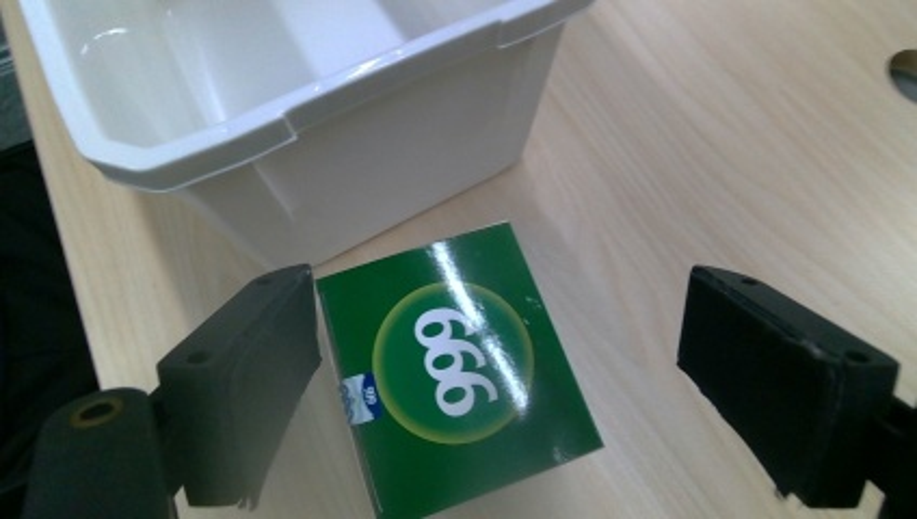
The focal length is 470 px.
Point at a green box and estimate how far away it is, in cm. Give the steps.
Location: (470, 416)
Edge pixels: (413, 250), (493, 488)
Span in the image = √((493 - 413)² + (488 - 250)²) = 251 px
Actual span ≈ 8.1 cm
Distance = focal length · actual span / span in the image = 470 · 8.1 / 251 = 15.2 cm
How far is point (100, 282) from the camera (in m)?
0.245
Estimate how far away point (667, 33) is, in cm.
30.5
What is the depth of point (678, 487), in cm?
21.2
